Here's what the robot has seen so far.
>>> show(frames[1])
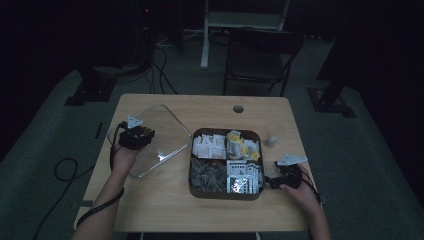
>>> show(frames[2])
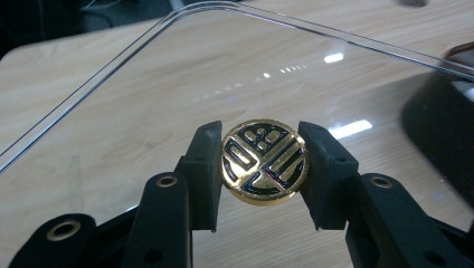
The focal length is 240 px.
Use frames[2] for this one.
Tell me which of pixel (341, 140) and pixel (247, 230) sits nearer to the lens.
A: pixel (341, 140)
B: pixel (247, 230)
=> B: pixel (247, 230)
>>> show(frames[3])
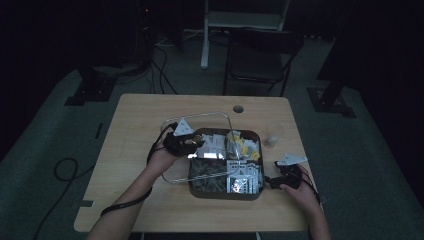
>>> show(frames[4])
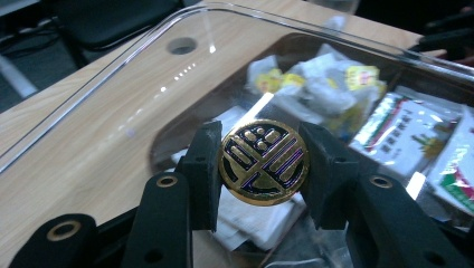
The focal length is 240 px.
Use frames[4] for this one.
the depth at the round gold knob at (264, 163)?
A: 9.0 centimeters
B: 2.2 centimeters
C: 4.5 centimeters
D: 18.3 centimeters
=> A: 9.0 centimeters
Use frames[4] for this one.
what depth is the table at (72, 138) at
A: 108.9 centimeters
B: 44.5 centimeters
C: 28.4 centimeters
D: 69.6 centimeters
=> C: 28.4 centimeters
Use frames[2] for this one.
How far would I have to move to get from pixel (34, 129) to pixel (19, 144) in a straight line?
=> 1.8 centimeters.
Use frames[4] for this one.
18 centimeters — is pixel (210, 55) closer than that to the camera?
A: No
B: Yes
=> A: No
